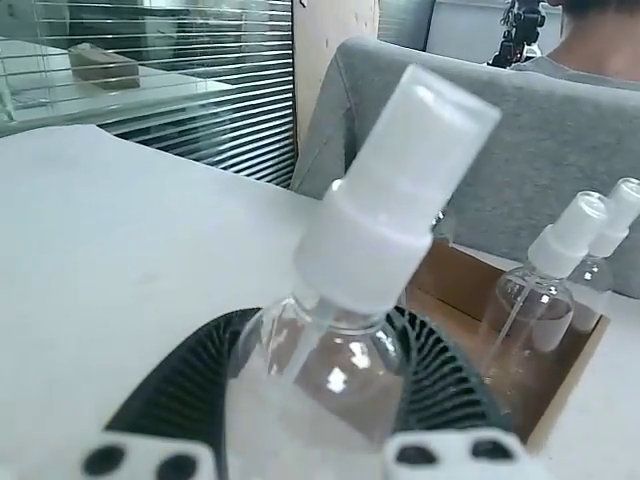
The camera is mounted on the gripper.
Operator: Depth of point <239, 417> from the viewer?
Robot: Around 10.0 centimetres.
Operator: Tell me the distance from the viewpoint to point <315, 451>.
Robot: Around 10.2 centimetres.
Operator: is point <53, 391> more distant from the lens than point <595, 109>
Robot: No.
